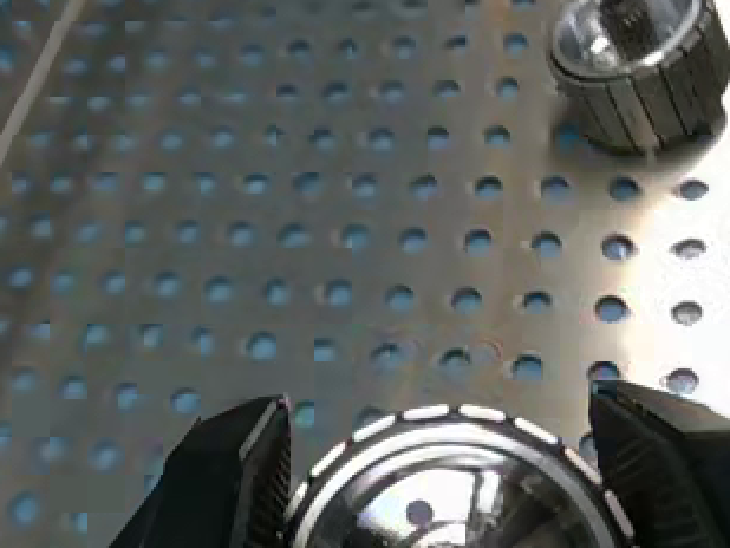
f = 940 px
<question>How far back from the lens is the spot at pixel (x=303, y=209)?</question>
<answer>267 mm</answer>
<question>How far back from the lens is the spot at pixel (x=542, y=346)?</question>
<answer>225 mm</answer>
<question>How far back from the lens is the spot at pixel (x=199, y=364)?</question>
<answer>250 mm</answer>
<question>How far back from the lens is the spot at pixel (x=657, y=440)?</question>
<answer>88 mm</answer>
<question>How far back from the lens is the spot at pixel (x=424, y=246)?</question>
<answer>248 mm</answer>
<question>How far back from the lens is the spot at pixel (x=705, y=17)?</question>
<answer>221 mm</answer>
